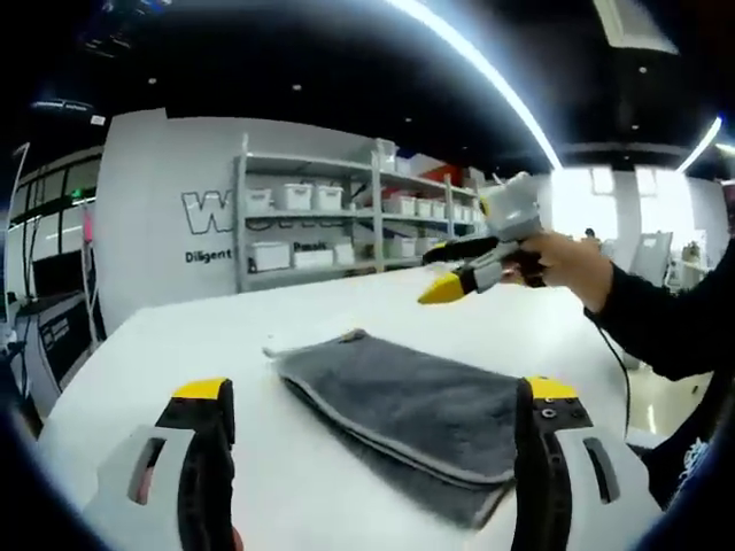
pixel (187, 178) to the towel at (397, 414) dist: 9.4 ft
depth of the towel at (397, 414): 0.7 ft
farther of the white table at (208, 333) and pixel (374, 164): pixel (374, 164)
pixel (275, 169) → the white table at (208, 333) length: 7.8 ft
